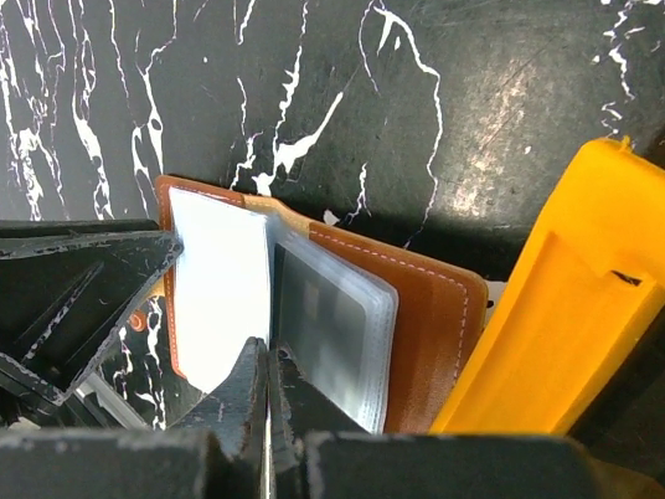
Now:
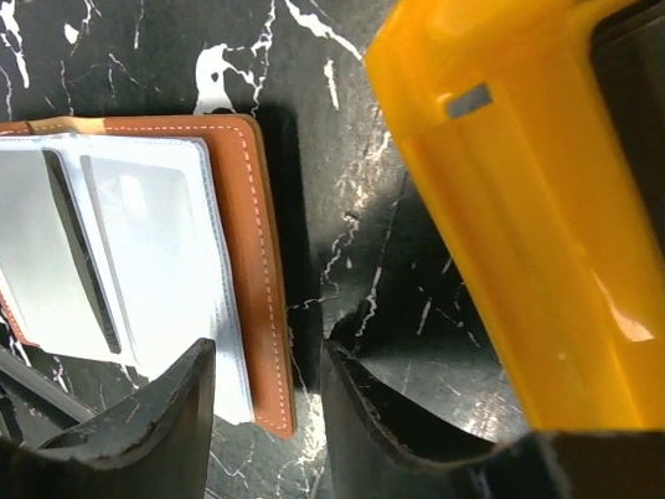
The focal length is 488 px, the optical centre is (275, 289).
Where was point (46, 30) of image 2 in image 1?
[302, 207]
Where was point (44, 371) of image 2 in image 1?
hidden
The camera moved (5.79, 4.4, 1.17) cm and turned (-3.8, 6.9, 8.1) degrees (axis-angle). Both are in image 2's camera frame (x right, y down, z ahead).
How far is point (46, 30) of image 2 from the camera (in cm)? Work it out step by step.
Same point in image 1: (302, 207)
Lens distortion: small
Corrected for the turn = (302, 207) rotated by (3.8, -6.9, -8.1) degrees = (229, 174)
Parallax in x = 229 - 46 = 183 px
Pixels from centre = 229 - 275 = -46 px
Depth = (focal length * move right - pixels from centre * move ahead) / parallax = (488 * 5.79 - (-46) * 1.17) / 183 = (2825.52 - (-53.82)) / 183 = 2879.34 / 183 = 15.7 cm
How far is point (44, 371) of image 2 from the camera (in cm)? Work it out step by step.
Same point in image 1: hidden, so can't triangulate
Estimated depth: about 28.6 cm
